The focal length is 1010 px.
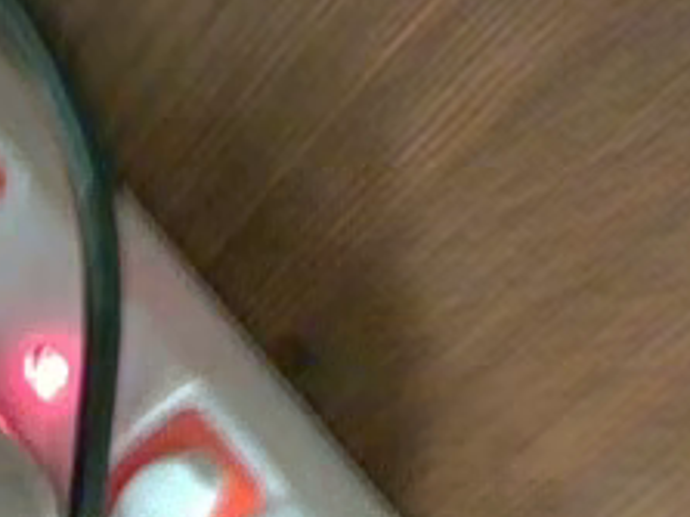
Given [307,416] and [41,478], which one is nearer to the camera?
[41,478]

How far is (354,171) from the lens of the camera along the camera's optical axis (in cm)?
14.4

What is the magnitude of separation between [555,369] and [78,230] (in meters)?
0.067

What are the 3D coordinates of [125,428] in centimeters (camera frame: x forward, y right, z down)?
(13.3, -2.9, 2.3)

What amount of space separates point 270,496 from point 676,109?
0.233 feet

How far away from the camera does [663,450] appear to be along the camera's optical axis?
0.426ft

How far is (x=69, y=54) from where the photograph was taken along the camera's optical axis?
158 millimetres

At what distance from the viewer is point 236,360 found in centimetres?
13.8

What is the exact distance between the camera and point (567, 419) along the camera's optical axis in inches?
5.32

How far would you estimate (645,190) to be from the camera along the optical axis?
0.128 metres

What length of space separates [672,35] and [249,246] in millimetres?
65

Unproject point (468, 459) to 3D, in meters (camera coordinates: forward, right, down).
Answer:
(0.141, 0.018, 0.029)

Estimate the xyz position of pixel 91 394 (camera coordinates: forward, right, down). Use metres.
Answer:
(0.131, -0.033, 0.018)

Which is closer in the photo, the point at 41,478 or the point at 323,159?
the point at 41,478

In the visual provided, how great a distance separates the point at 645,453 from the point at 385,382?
3.7 cm

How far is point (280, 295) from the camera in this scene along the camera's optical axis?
0.149 m

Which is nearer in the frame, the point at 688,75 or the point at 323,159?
the point at 688,75

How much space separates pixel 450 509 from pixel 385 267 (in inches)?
1.41

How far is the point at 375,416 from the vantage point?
0.145 metres

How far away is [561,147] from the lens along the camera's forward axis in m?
0.132

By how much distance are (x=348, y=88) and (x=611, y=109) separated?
0.120 ft
